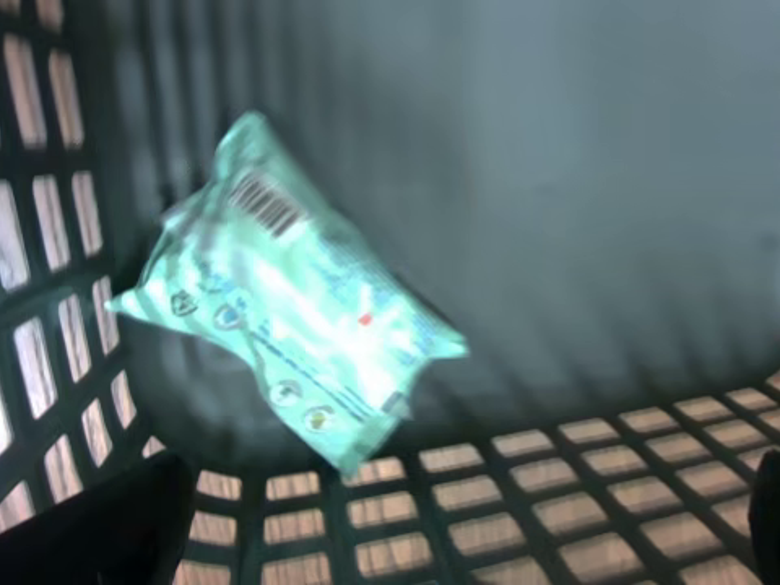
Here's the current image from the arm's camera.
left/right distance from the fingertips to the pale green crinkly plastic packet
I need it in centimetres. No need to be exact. left by 7
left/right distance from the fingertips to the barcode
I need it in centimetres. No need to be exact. left by 7
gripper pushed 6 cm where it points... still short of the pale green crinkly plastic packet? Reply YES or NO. YES
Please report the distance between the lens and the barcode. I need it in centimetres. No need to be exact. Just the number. 19
